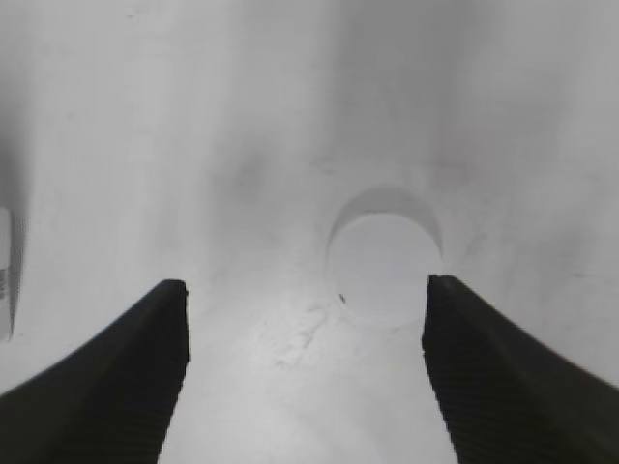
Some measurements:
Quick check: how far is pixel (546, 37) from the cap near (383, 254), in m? 0.079 metres
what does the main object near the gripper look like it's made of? probably white plastic
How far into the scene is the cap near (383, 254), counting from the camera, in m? 0.152 metres
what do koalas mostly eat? eucalyptus leaves
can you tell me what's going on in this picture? a small round white object sits on a pale, smudged surface, with two dark gripper fingers reaching in from the bottom and part of something else at the left edge.
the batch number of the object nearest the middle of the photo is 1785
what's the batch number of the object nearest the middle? 1785
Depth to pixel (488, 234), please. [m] 0.150 metres
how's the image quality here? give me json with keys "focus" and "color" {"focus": "soft and a bit blurry", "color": "black and white"}
